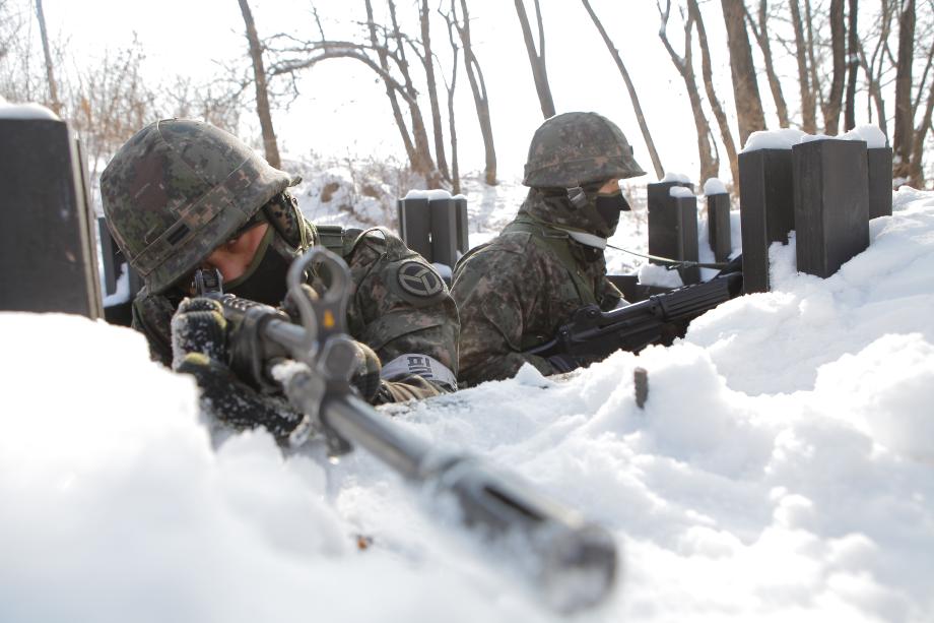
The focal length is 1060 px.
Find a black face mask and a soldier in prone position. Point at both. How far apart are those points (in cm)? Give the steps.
Black face mask: pixel (263, 279), depth ~ 168.9 cm
Soldier in prone position: pixel (253, 256), depth ~ 168.9 cm
Difference across the image ~ 4.1 cm
Depth difference = 168.9 - 168.9 = 0.0 cm
Distance = sqrt(difference across the image**2 + depth difference**2) = sqrt(4.1**2 + 0.0**2) = 4.1 cm
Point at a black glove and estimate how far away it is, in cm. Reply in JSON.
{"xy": [216, 373], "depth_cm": 121.5}
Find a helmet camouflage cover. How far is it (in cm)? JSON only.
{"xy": [182, 196], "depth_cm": 162.3}
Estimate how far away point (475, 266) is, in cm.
249.5
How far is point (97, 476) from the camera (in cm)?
96.6
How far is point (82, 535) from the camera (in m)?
0.94
